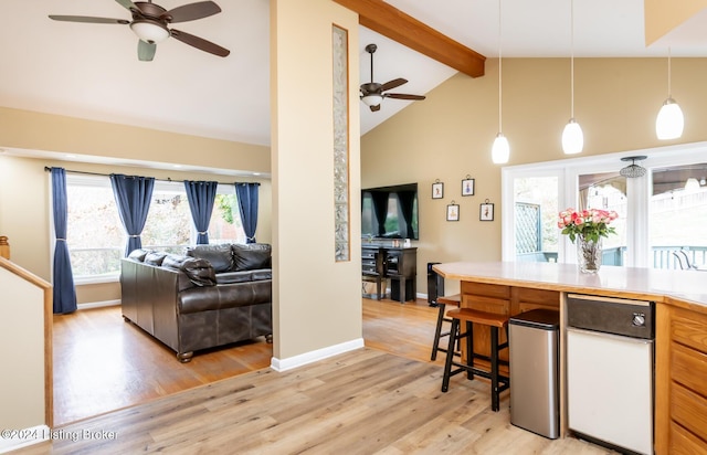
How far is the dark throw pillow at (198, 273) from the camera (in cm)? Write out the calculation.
Edge pixels: (186, 257), (213, 285)
Actual size: about 35.9 cm
Size in pixels = sqrt((213 - 186)^2 + (285 - 257)^2) = 39 px
Focal length: about 390 px
Distance = focal length * actual size / size in pixels = 390 * 35.9 / 39 = 359.0 cm
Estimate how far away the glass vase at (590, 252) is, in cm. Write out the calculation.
Edge pixels: (588, 240), (588, 273)
Actual size: about 22.3 cm
Size in pixels = 273 - 240 = 33 px
Distance = focal length * actual size / size in pixels = 390 * 22.3 / 33 = 263.5 cm
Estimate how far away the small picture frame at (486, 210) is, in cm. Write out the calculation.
Edge pixels: (487, 198), (487, 221)
Actual size: about 32.7 cm
Size in pixels = 221 - 198 = 23 px
Distance = focal length * actual size / size in pixels = 390 * 32.7 / 23 = 554.5 cm
